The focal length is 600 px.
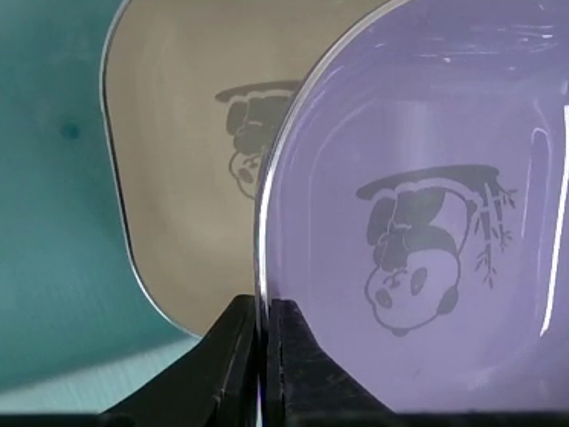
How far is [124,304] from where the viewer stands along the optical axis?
0.243 metres

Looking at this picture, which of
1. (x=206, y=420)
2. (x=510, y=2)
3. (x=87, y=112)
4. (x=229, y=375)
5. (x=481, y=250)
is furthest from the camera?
(x=87, y=112)

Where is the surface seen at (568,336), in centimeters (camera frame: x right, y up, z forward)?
(10.1, -4.4, 20.9)

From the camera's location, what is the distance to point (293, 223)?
180 millimetres

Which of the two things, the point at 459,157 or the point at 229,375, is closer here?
the point at 229,375

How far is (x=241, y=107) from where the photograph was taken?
219 mm

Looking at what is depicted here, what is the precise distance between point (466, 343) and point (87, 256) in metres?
0.146

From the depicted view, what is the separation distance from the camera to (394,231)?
18.3 centimetres

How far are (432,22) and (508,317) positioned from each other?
0.102 meters

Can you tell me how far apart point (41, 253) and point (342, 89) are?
5.27 inches

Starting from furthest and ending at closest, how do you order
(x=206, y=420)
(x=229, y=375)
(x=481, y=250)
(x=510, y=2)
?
1. (x=481, y=250)
2. (x=510, y=2)
3. (x=229, y=375)
4. (x=206, y=420)

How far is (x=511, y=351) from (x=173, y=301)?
0.123 metres

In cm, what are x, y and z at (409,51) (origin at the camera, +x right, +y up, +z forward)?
(3.5, 4.6, 17.1)

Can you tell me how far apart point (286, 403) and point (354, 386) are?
1.2 cm

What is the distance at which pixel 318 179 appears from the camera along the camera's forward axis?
0.587 ft

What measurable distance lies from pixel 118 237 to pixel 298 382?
0.164 meters

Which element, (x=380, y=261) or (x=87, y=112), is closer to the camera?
(x=380, y=261)

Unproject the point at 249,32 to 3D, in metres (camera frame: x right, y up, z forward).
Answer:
(-0.013, 0.064, 0.217)

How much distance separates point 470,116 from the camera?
0.596 ft

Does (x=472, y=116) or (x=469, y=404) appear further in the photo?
(x=469, y=404)

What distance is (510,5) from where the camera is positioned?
0.170 m

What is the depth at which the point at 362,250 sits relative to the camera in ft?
0.598

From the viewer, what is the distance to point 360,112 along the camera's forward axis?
0.577 feet
